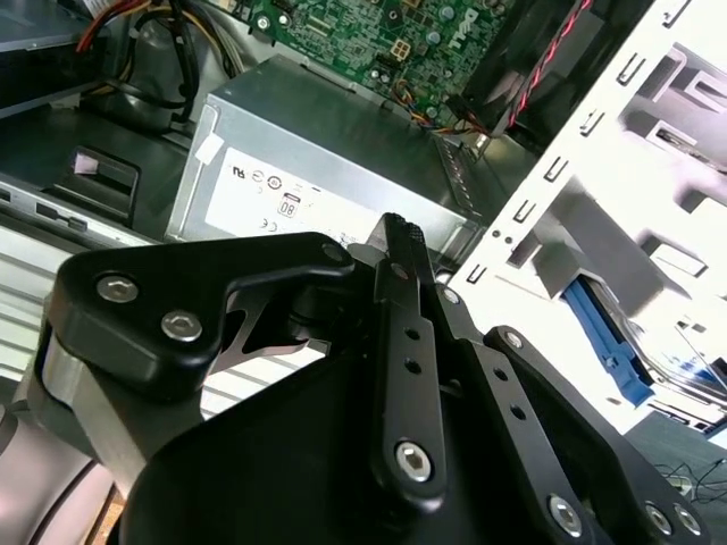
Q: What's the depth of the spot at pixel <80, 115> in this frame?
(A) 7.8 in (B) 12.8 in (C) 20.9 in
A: B
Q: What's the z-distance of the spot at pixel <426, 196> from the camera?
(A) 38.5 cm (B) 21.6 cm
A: B
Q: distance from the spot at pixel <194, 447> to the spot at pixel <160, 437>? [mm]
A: 10 mm
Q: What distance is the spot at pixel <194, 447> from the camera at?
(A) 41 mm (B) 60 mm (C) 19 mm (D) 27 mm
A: B
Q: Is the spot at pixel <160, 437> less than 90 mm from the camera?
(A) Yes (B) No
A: A
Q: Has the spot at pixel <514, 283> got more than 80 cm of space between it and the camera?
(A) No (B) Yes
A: A
